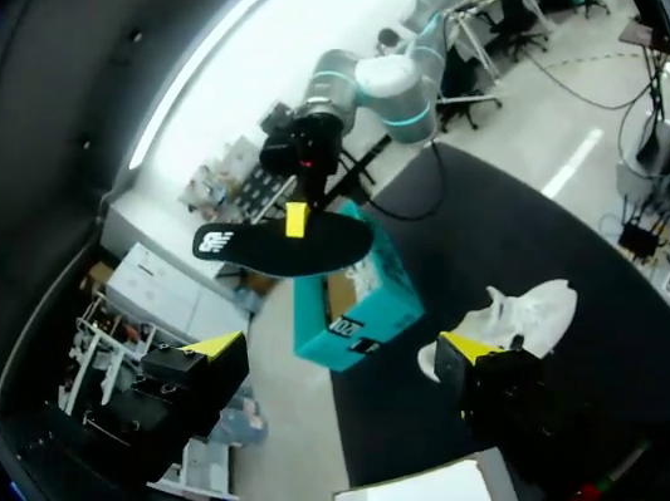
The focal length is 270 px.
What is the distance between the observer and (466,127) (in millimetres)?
2082

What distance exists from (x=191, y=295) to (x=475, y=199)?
10.626ft

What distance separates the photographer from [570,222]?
1.226 ft

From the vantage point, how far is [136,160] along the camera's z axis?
2.470m

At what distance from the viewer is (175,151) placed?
2867 mm

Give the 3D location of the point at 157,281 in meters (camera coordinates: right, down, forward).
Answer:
(-2.106, 0.398, 2.637)

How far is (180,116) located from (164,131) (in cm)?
33.0

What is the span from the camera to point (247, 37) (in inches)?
85.96

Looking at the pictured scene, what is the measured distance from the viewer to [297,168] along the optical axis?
1.160 ft

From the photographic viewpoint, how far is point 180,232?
3319mm

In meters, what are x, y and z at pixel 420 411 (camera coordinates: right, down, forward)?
(0.164, 0.321, 0.436)

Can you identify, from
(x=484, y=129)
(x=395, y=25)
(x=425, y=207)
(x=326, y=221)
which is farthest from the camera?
(x=395, y=25)

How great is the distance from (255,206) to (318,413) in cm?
232.6

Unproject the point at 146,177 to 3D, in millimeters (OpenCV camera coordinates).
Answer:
(-2708, -996, 2990)

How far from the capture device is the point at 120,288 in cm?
215.0

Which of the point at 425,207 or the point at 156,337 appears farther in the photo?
the point at 156,337

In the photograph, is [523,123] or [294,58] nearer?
[523,123]

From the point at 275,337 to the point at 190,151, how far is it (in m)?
2.527

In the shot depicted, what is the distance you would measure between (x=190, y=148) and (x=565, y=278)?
367.1cm

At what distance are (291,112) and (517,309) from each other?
2.688 meters

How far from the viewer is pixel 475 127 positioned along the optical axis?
1961mm

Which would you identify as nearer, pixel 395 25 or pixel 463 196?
pixel 463 196

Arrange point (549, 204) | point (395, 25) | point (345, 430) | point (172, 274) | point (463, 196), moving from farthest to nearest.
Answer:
point (172, 274)
point (395, 25)
point (463, 196)
point (345, 430)
point (549, 204)
